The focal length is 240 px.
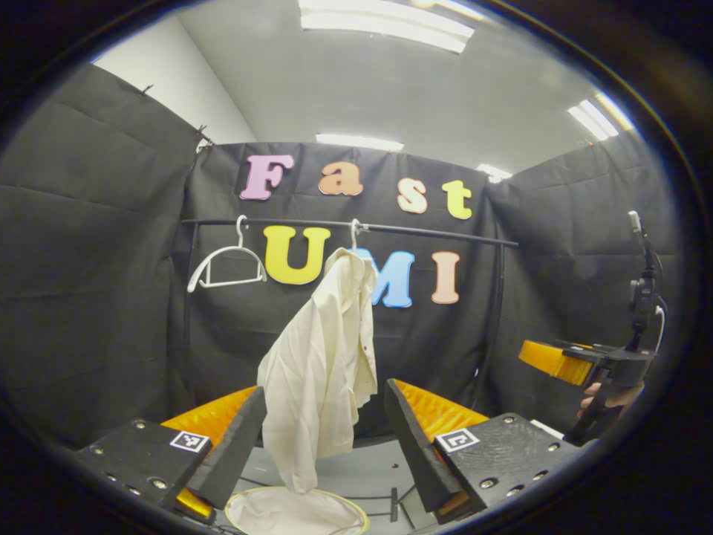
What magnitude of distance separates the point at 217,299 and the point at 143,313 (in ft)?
1.40

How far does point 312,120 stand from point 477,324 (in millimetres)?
3148

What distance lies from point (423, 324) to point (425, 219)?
696mm

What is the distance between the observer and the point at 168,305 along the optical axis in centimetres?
99.5

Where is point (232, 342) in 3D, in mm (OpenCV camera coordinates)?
(-650, 460, 1088)

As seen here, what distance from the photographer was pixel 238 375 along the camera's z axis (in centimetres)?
107.6

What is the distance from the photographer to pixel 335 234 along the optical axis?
1.25 m

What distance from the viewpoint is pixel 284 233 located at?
1217mm

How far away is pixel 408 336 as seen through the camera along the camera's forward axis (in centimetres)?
127.3

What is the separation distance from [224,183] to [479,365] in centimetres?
215.9

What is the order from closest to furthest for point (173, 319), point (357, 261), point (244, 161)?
1. point (357, 261)
2. point (173, 319)
3. point (244, 161)

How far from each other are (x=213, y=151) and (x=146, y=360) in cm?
150.6

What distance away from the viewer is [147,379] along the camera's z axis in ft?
2.38

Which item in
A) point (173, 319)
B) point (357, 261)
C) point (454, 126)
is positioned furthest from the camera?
point (454, 126)

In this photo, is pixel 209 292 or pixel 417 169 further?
pixel 417 169

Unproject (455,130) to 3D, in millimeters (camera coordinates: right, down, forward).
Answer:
(1408, -2052, 2487)

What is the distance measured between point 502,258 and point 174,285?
151.3cm

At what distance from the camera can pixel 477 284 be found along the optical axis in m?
1.37

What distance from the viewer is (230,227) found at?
1.15 meters

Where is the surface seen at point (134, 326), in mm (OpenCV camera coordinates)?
(-1049, 329, 727)

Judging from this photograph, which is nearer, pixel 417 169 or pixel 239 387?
pixel 239 387

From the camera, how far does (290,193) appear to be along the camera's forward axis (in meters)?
1.27

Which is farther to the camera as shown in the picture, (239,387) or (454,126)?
(454,126)
